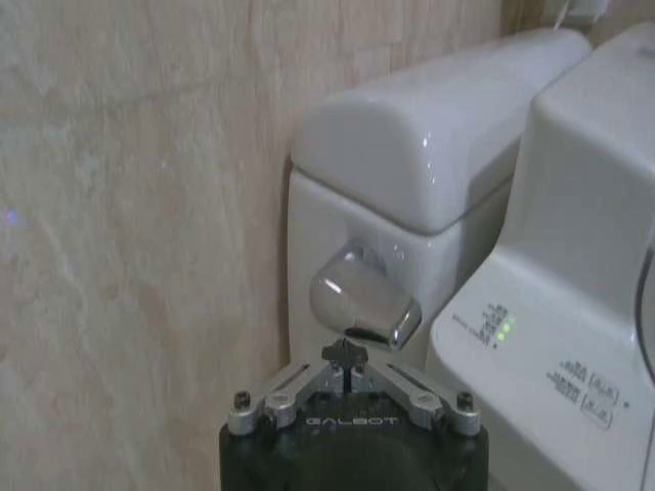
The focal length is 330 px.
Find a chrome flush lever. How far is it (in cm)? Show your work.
Pixel: (365, 302)
Edges: (323, 265), (403, 345)
Size in pixels = √((403 - 323)² + (345 - 265)²) = 113 px
Real size ≈ 7.3 cm
Distance = focal length × real size / size in pixels = 330 × 7.3 / 113 = 21.3 cm
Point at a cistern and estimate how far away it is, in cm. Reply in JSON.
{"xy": [430, 153], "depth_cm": 20.9}
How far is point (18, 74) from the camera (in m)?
0.186
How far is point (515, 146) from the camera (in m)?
0.274
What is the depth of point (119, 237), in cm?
23.8
